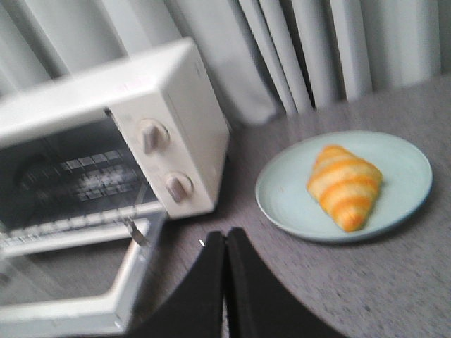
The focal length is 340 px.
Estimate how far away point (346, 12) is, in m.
0.553
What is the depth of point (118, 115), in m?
0.374
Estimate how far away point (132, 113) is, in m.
0.370
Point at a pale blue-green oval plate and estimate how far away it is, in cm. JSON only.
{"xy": [284, 200], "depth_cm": 44.8}
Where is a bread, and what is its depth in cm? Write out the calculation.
Position in the image: (343, 183)
Edge pixels: (312, 171), (373, 205)
Apparent span = sqrt((373 - 312)**2 + (205 - 171)**2) = 70 px
True span ~ 7.8 cm
Depth = focal length * true span / apparent span = 340 * 7.8 / 70 = 37.9 cm
